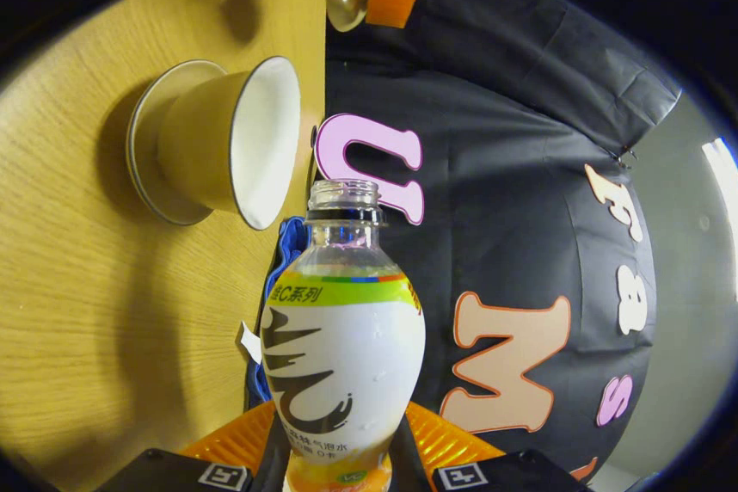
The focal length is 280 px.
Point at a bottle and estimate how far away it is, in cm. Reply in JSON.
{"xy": [341, 322], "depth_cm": 8.1}
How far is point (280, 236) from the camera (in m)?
0.405
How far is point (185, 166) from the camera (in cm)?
8.4
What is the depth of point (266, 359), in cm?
9.1
